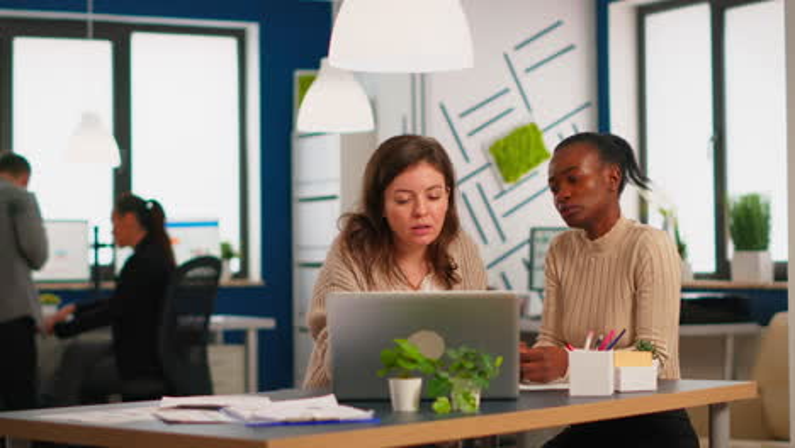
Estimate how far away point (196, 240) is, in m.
7.867
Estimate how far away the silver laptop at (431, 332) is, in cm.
226.4
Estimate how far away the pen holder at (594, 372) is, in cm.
244.7
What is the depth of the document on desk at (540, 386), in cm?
261.2
